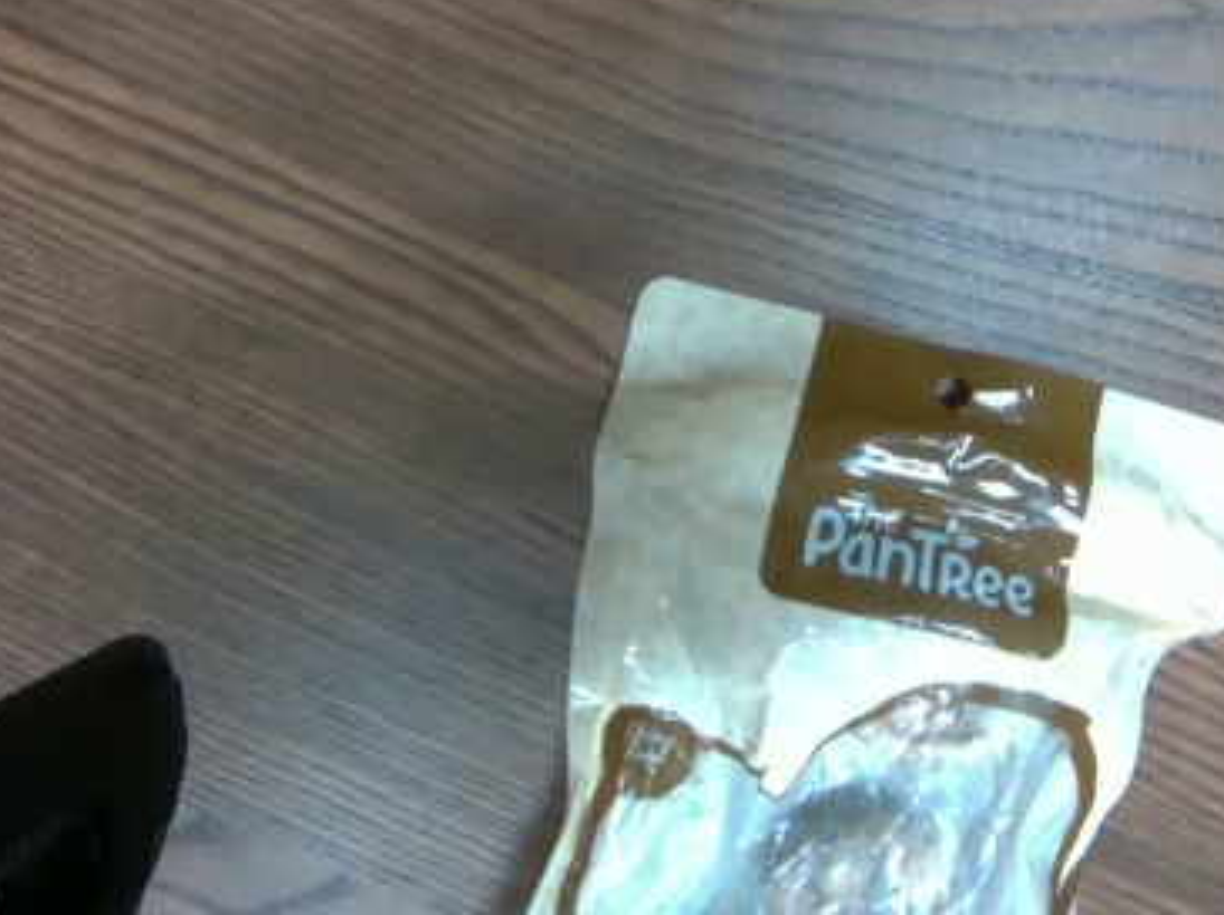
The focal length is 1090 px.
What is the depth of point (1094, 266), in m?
0.263
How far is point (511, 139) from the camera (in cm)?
26.0
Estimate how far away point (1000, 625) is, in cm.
24.2
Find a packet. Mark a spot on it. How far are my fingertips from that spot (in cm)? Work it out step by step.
Where the fingertips would meet: at (723, 701), depth ~ 9.5 cm
Packet: at (920, 531), depth ~ 24.8 cm
Ahead = object depth - fingertip depth = 24.8 - 9.5 = 15.3 cm
Right of the fingertips ~ 4.3 cm
Down from the fingertips ~ 1.5 cm
Distance = sqrt(ahead**2 + right**2 + down**2) = sqrt(15.3**2 + 4.3**2 + 1.5**2) = 16.0 cm
